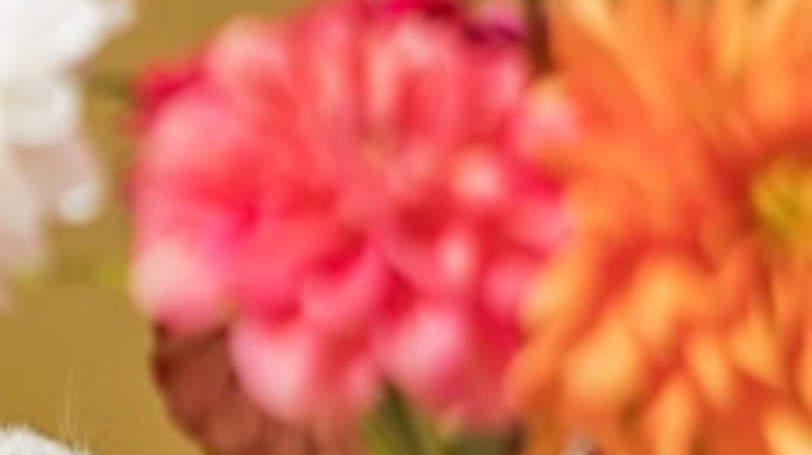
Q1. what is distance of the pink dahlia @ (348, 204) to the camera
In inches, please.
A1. 38.4

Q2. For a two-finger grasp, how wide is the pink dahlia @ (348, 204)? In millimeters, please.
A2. 99

